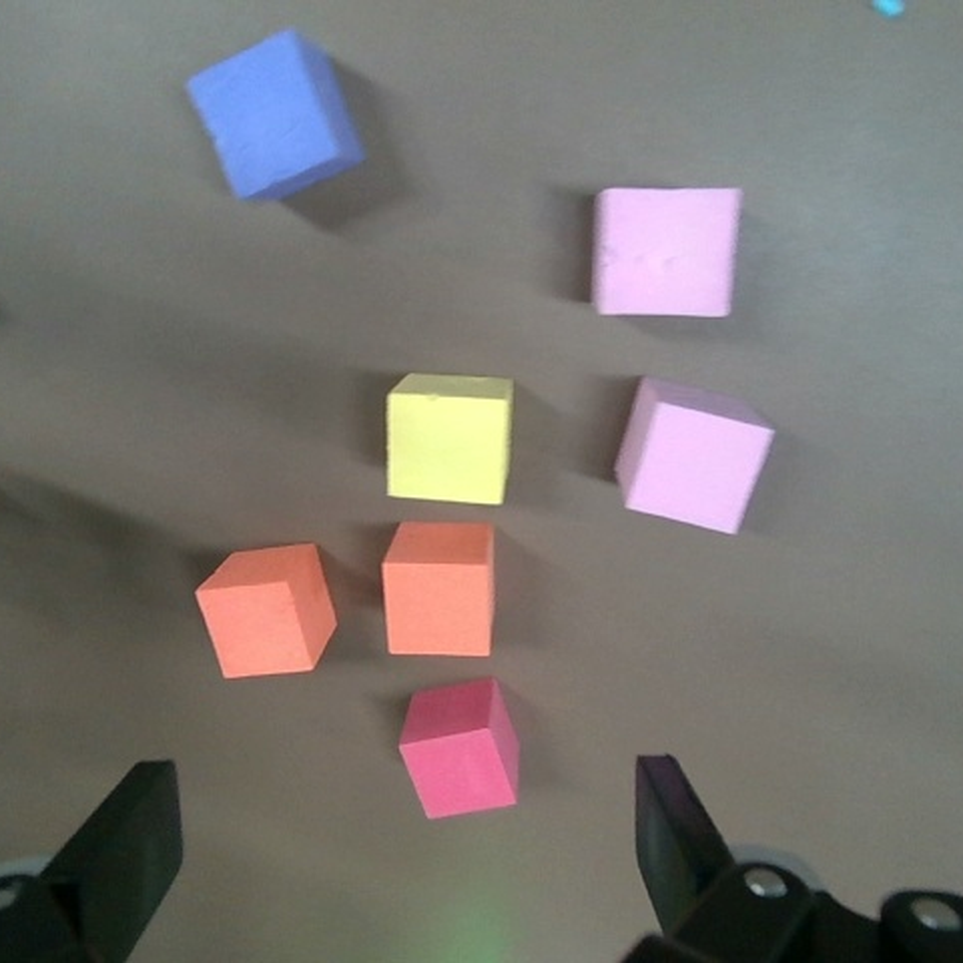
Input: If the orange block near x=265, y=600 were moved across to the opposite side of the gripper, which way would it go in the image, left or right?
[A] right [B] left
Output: A
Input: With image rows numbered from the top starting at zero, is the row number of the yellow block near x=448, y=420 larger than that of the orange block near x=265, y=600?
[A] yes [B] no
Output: B
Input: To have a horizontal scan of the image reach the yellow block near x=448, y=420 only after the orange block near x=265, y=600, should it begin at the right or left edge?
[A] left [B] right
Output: A
